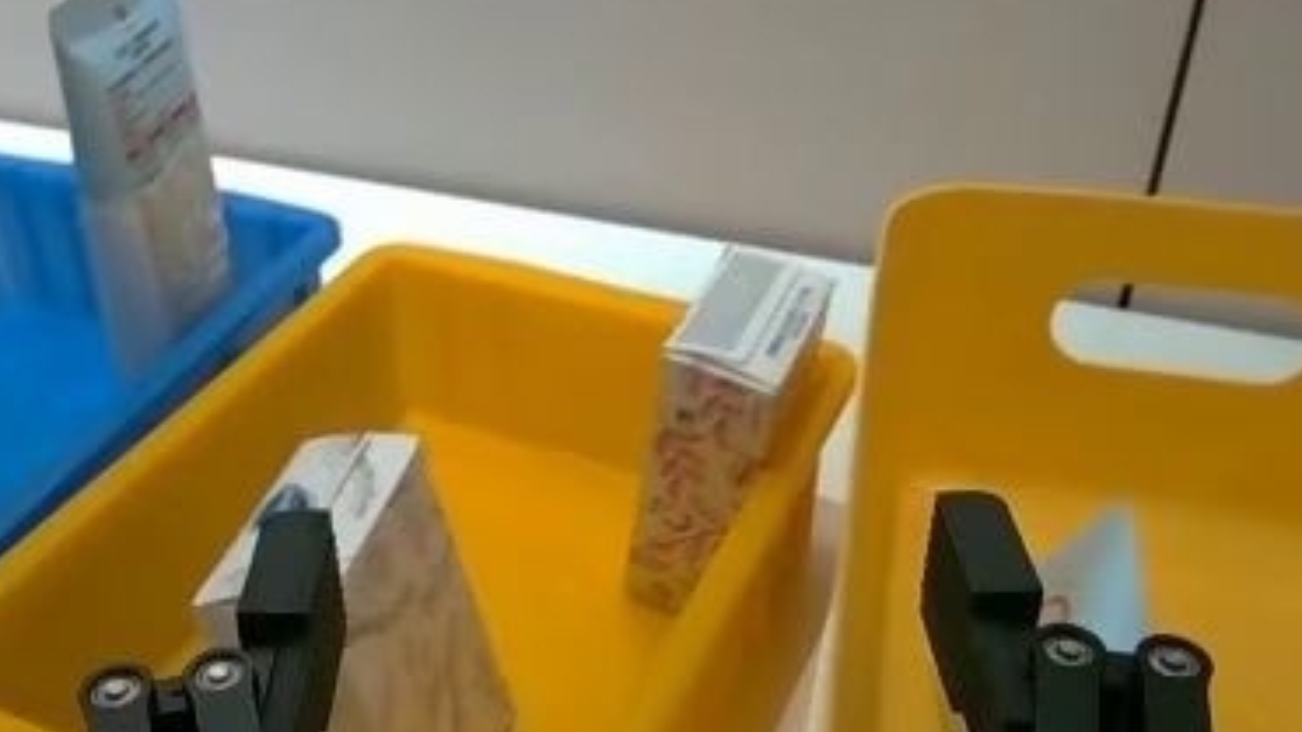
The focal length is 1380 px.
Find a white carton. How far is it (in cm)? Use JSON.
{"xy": [740, 344], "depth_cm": 37.9}
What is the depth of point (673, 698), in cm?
31.7
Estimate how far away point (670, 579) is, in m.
0.426
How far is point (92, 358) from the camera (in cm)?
55.9
